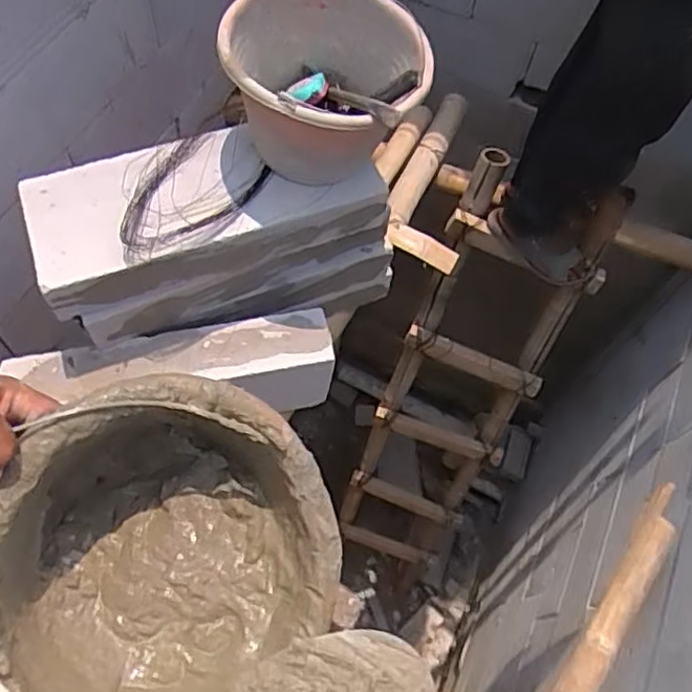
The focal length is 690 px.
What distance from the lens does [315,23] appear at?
1030 millimetres

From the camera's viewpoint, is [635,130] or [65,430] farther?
[635,130]

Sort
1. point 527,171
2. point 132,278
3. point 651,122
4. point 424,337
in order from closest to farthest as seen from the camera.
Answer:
point 132,278 → point 651,122 → point 527,171 → point 424,337

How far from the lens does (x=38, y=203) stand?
1019 mm

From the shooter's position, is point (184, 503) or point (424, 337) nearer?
point (184, 503)

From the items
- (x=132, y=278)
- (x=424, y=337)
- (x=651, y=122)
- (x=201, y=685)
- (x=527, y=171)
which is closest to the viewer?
(x=201, y=685)

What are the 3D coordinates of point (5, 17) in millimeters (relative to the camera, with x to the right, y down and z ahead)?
(-530, -511, 992)

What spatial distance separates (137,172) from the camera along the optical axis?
101.7 centimetres

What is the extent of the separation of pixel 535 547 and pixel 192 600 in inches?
84.72

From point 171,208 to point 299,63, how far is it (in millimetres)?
335

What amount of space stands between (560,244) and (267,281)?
0.780 m

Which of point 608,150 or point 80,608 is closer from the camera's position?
point 80,608

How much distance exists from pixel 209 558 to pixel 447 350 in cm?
150.5

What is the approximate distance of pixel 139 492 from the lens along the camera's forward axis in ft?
1.985

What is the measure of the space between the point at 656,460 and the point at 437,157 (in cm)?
90.3

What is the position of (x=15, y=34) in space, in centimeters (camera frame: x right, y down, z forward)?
(-53.0, -49.9, 102.4)

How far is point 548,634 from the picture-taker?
6.491ft

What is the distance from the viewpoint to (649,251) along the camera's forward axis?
1.610 m

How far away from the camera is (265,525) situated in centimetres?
58.2

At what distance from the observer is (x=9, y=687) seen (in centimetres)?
44.8

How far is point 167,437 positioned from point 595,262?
1.282 m

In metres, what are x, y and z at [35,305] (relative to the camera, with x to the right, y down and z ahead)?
(-0.548, -0.073, 1.181)

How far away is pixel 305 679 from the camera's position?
1.452 ft
